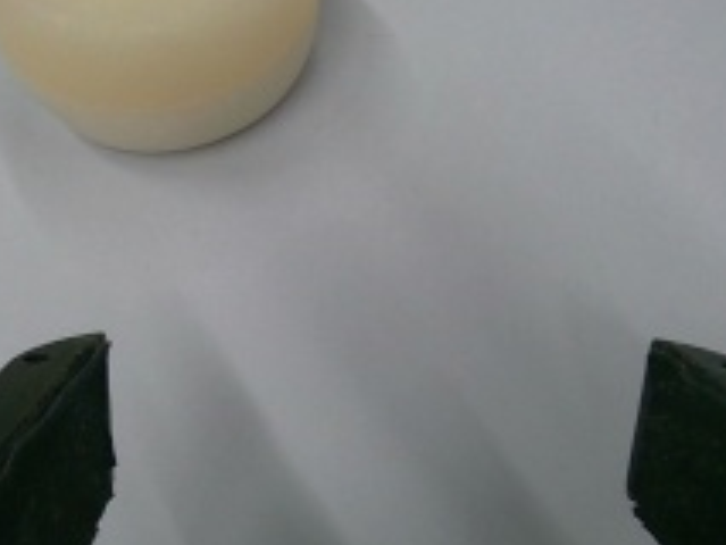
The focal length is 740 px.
**Question:** I'd like the distance from the camera to point [182, 59]. [centimetres]
**Answer:** The camera is 13.1 cm from point [182, 59].

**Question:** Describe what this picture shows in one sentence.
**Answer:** A smooth, rounded cream-coloured object sits on a plain pale grey-white surface, partly cut off at the top left, with two dark gripper fingers at the lower left and right edges.

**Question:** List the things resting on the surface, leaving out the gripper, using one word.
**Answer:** Unidentified

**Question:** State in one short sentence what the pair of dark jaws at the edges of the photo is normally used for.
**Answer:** They are used for gripping and holding objects.

